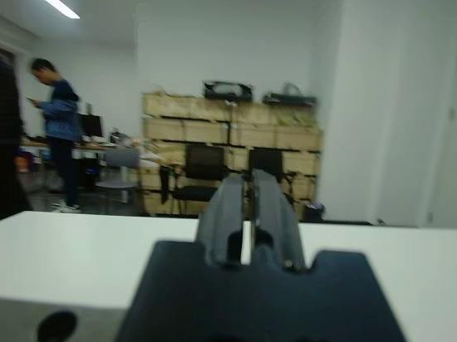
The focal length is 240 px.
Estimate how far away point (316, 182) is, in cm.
266.9
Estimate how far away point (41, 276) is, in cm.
35.2
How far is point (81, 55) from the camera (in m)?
3.433
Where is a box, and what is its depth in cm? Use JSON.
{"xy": [157, 129], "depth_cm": 275.9}
